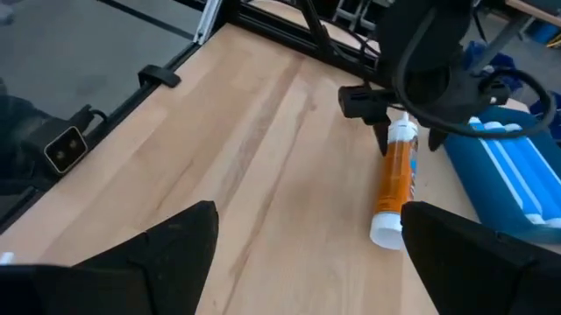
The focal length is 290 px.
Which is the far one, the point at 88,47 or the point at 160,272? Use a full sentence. Of the point at 88,47 and the point at 160,272, the more remote from the camera is the point at 88,47.
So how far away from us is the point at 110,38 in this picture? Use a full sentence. Looking through the camera, the point at 110,38 is about 1691 millimetres away.
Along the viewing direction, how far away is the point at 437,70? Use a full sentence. Relative to the camera, the point at 437,70 sits at a depth of 271 millimetres.
